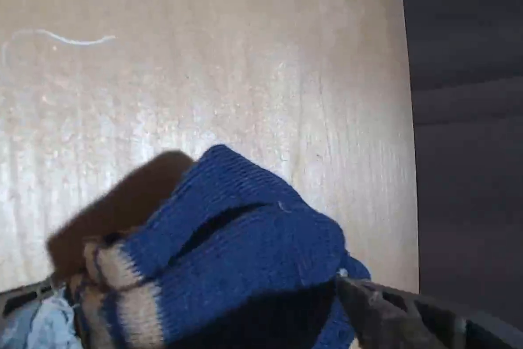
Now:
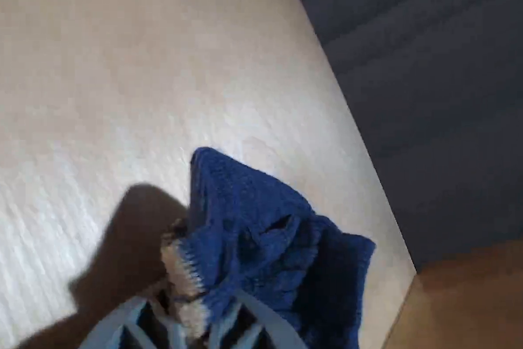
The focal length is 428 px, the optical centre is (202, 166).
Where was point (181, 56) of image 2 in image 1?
[281, 142]
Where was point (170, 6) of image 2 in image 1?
[288, 85]
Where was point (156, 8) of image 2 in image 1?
[275, 88]
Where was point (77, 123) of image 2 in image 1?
hidden
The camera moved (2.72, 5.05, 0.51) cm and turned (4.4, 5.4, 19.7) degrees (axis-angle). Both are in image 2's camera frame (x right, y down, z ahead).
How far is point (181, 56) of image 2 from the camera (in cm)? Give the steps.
Match in image 1: (281, 142)
Lens distortion: small
Corrected for the turn = (281, 142) rotated by (-4.4, -5.4, -19.7) degrees = (234, 156)
Disparity in y = 156 - 56 = 100 px
Pixels from centre = 156 - 166 = -10 px
Depth = (focal length * move down - pixels from centre * move ahead) / disparity = (428 * 5.05 - (-10) * 0.51) / 100 = (2161.4 - (-5.1)) / 100 = 2166.5 / 100 = 21.7 cm
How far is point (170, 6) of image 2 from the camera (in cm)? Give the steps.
Match in image 1: (288, 85)
Lens distortion: small
Corrected for the turn = (288, 85) rotated by (-4.4, -5.4, -19.7) degrees = (221, 102)
Disparity in y = 102 - 6 = 96 px
Pixels from centre = 102 - 166 = -64 px
Depth = (focal length * move down - pixels from centre * move ahead) / disparity = (428 * 5.05 - (-64) * 0.51) / 96 = (2161.4 - (-32.64)) / 96 = 2194.04 / 96 = 22.9 cm
